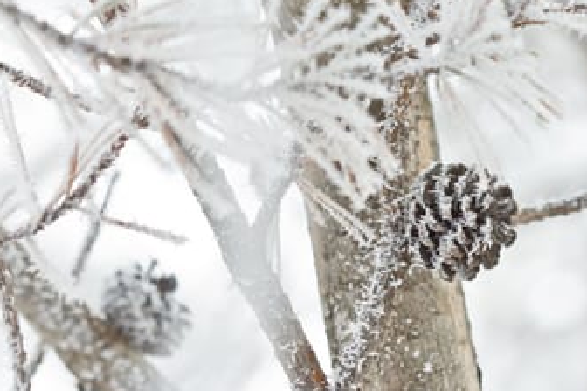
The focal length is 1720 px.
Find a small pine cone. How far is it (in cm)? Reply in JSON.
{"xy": [458, 220], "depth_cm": 63.5}
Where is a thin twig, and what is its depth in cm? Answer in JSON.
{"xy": [264, 295], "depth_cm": 62.7}
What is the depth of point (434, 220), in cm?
63.1
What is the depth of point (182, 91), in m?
0.511
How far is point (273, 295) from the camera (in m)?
0.628
